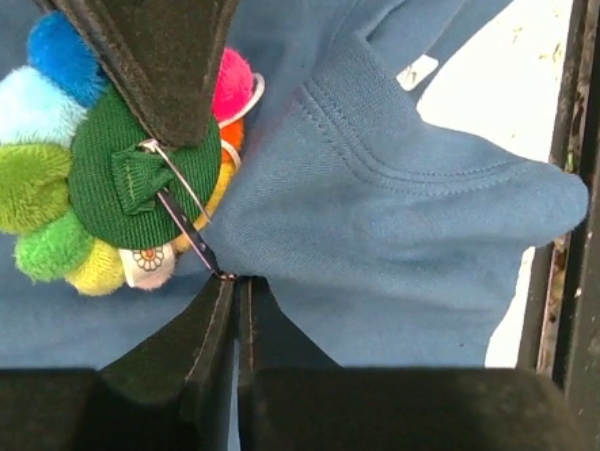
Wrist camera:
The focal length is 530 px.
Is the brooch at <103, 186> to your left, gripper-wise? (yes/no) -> yes
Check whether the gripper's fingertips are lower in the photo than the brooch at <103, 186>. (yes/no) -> yes
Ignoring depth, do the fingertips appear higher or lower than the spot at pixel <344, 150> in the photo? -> lower
